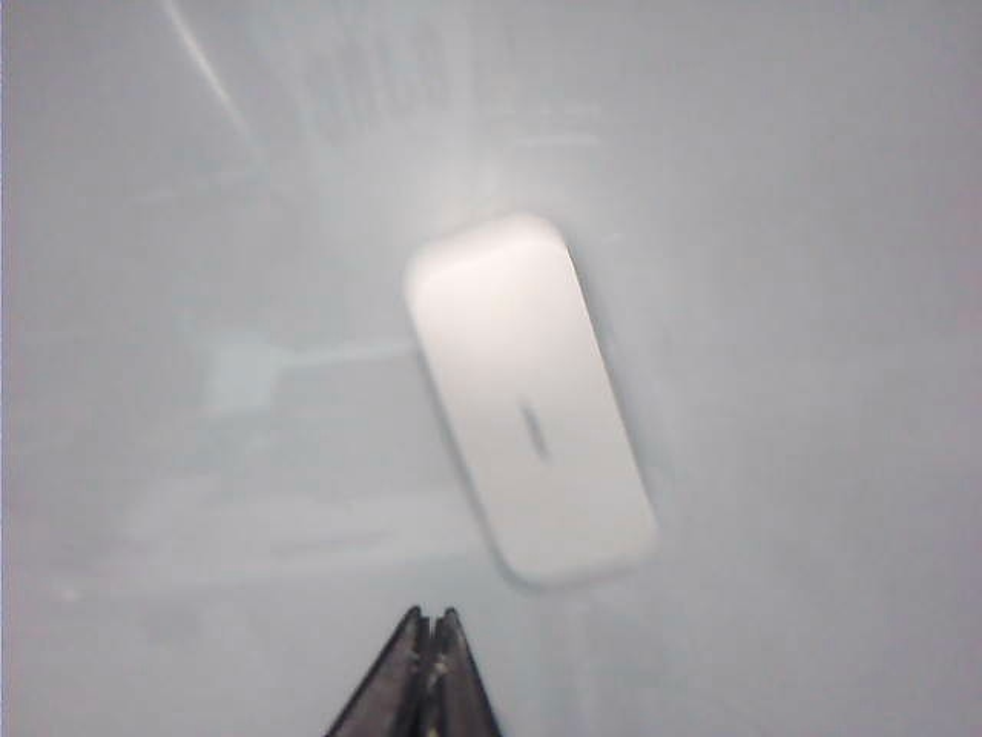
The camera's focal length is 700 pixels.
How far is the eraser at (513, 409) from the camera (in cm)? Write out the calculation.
True size: about 6.6 cm
Edges: (447, 431), (609, 378)
Size in pixels = sqrt((609 - 447)^2 + (431 - 378)^2) = 170 px
Depth = focal length * true size / size in pixels = 700 * 6.6 / 170 = 27.2 cm
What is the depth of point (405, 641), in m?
0.090
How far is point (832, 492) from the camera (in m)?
0.271
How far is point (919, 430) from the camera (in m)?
0.261
